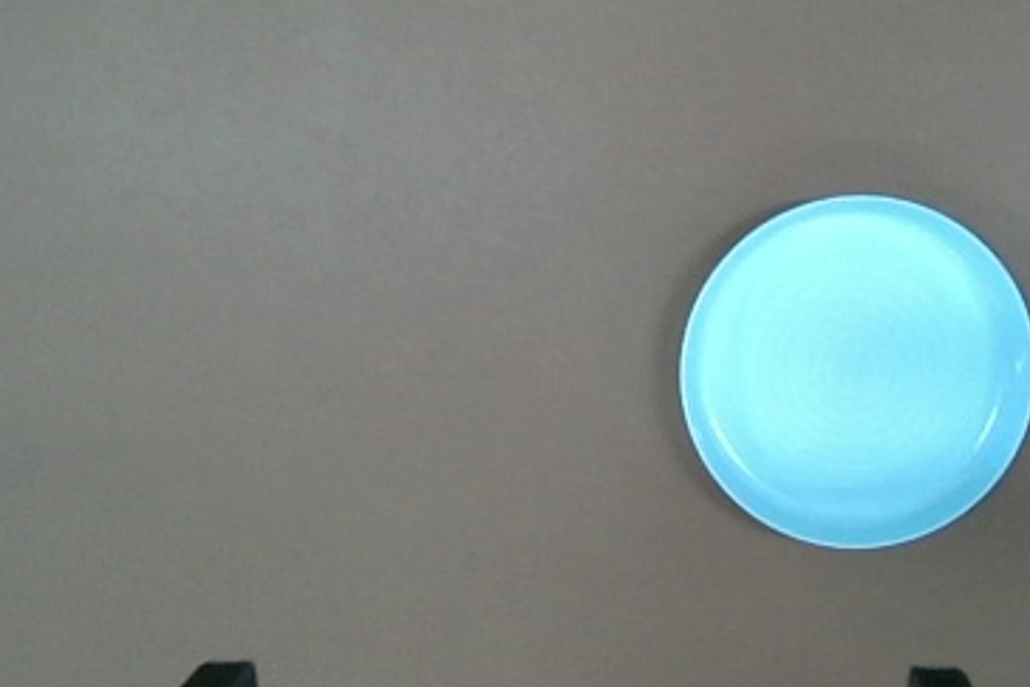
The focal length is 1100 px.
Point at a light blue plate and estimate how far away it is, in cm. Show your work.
Location: (858, 360)
Edge pixels: (860, 196), (860, 547)
Apparent size = 547 - 196 = 351 px
Physical size: about 18.5 cm
Depth = focal length * physical size / apparent size = 1100 * 18.5 / 351 = 58.0 cm
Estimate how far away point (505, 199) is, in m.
0.588
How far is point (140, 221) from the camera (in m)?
0.591
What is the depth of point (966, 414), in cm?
58.6
